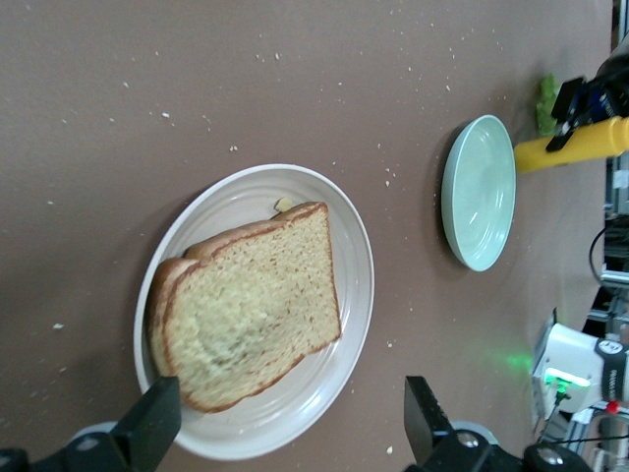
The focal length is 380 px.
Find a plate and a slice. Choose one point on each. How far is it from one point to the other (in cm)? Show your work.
Plate: at (479, 176), depth ~ 51.1 cm
Slice: at (243, 307), depth ~ 24.3 cm
Gap across the image ~ 29.4 cm
Depth gap = 51.1 - 24.3 = 26.8 cm
Straight-line distance = sqrt(gap across the image**2 + depth gap**2) = sqrt(29.4**2 + 26.8**2) = 39.8 cm
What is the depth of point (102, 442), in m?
0.104
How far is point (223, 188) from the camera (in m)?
0.229
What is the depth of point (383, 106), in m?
0.362
